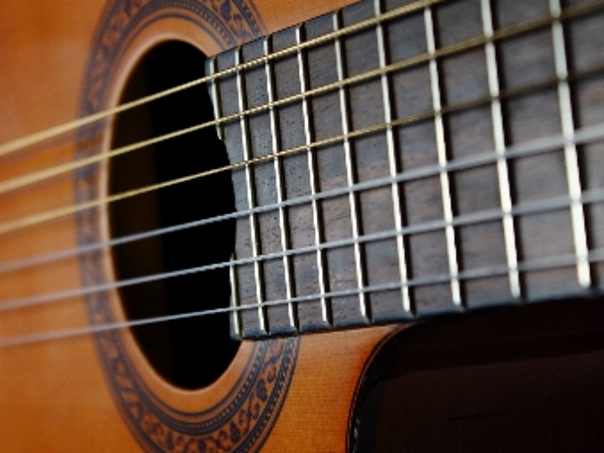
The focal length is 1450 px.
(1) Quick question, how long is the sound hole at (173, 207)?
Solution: about 8.3 cm
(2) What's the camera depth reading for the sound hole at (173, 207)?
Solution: about 35.7 cm
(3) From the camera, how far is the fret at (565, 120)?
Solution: about 25.2 cm
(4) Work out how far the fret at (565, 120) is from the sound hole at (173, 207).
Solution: about 12.9 cm
